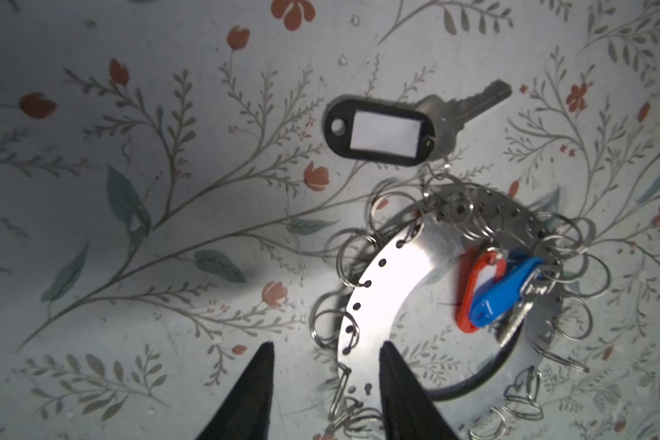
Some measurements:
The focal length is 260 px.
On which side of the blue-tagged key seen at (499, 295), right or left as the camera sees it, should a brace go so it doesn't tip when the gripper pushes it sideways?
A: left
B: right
B: right
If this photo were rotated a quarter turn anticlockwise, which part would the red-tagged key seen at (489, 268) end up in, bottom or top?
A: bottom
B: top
B: top
